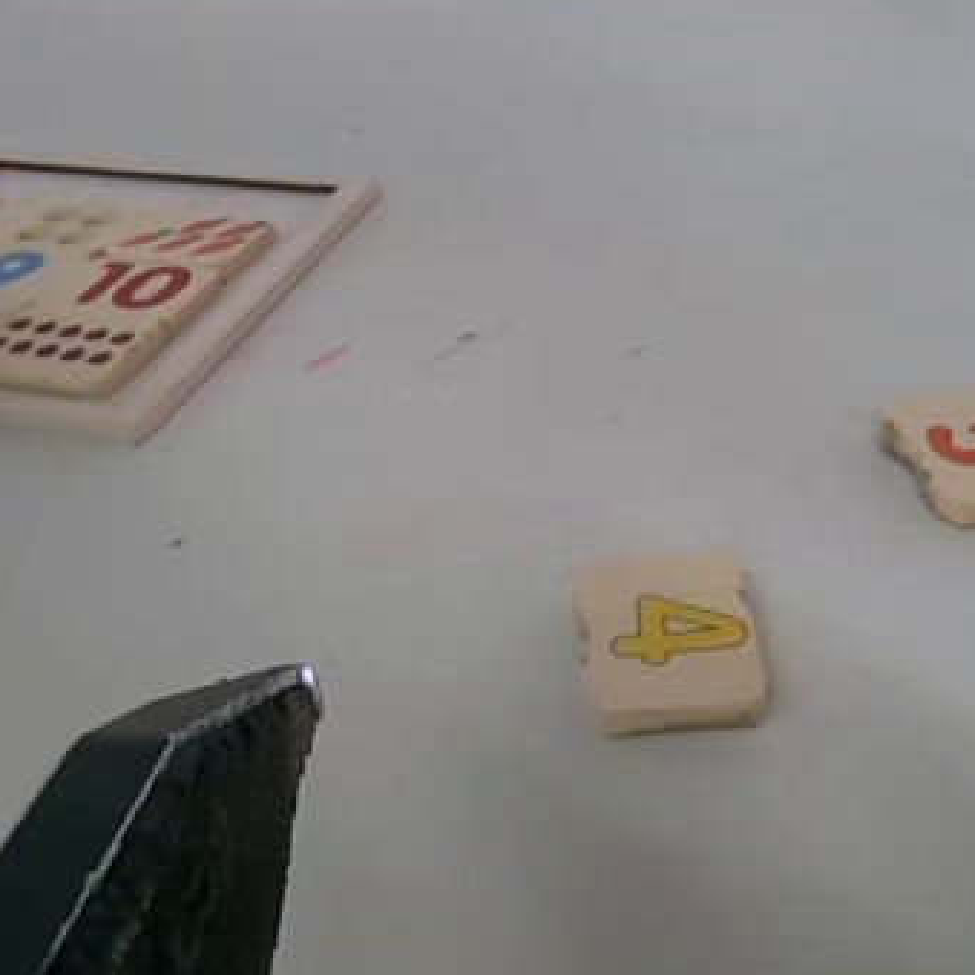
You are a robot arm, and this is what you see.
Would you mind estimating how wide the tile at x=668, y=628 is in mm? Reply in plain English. The width across the tile at x=668, y=628 works out to 26 millimetres.
